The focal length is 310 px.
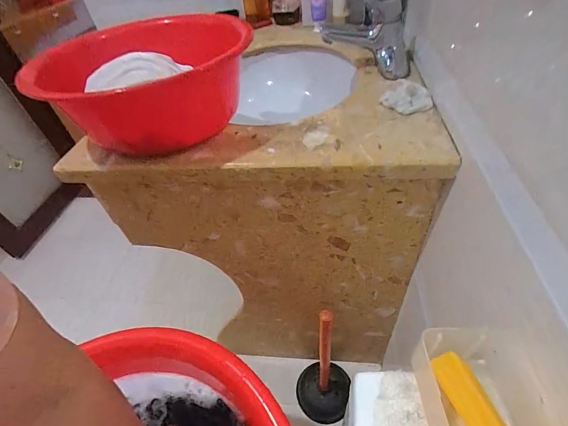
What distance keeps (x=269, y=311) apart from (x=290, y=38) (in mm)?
672

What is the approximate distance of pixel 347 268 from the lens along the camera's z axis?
619 mm

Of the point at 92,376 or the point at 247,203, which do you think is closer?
the point at 92,376

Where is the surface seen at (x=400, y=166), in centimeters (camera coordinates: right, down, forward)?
(14.9, -5.9, 39.7)

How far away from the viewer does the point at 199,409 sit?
1.604 feet

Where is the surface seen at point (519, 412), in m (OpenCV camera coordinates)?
(0.189, 0.161, 0.250)

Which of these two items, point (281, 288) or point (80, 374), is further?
point (281, 288)

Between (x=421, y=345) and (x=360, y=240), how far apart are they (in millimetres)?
286

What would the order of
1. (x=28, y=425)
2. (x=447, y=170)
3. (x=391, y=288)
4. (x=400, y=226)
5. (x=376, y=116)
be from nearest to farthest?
(x=28, y=425)
(x=447, y=170)
(x=376, y=116)
(x=400, y=226)
(x=391, y=288)

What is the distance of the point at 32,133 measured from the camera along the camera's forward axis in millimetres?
1395

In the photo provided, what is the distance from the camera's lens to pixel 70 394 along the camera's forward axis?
1.030ft

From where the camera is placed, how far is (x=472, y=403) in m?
0.224

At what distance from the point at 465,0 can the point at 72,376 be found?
818mm

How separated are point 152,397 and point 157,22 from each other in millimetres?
631

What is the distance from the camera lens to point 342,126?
1.538ft

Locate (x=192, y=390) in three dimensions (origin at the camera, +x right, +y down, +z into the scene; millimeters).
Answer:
(-148, 287, 506)

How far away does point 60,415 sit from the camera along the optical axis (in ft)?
1.023

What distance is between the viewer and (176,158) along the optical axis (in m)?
0.452

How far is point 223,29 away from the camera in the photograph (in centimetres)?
51.7

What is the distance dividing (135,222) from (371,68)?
52.4cm

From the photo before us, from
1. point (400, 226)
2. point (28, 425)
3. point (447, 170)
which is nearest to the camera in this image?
point (28, 425)

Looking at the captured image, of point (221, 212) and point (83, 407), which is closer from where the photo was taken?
point (83, 407)

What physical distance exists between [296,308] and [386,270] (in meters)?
0.259
